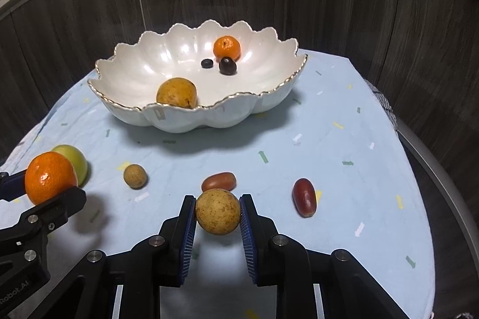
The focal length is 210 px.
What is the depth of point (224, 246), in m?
0.143
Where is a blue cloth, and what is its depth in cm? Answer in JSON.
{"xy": [333, 116], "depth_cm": 23.7}
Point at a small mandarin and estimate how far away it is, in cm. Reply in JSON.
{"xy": [226, 47], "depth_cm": 31.5}
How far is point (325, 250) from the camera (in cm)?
13.0
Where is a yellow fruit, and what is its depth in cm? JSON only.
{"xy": [177, 92], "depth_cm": 22.2}
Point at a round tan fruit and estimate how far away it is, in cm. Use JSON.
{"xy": [218, 211], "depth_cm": 10.4}
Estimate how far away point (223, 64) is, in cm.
29.9
